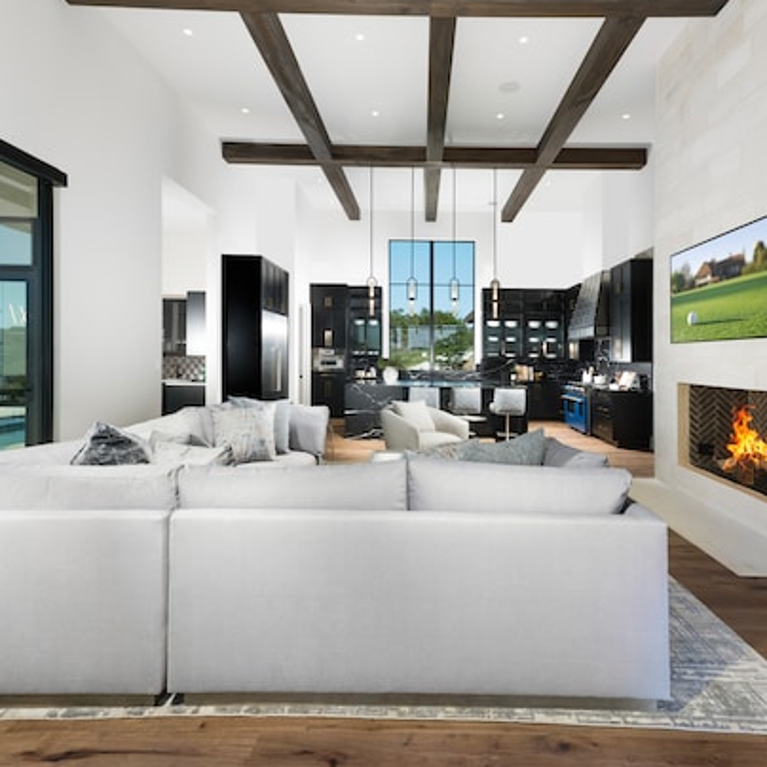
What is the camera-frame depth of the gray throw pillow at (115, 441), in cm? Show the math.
Opposite edges: (71, 459), (150, 459)
Actual span parallel to the image plane: about 34.5 cm
Span in the image = 150 - 71 = 79 px
Focal length: about 610 px
Depth = focal length * actual span / span in the image = 610 * 34.5 / 79 = 266.4 cm
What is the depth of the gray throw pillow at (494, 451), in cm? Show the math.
Opposite edges: (457, 459), (546, 444)
Actual span parallel to the image plane: about 37.2 cm
Span in the image = sqrt((546 - 457)^2 + (459 - 444)^2) = 90 px
Depth = focal length * actual span / span in the image = 610 * 37.2 / 90 = 252.1 cm
